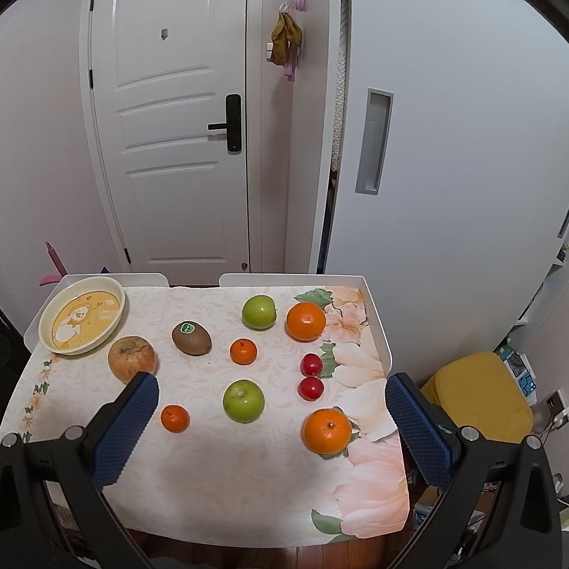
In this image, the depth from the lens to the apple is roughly 317mm.
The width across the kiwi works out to 64mm.
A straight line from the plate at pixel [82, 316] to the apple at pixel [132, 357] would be 225mm long.
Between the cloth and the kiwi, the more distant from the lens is the kiwi.
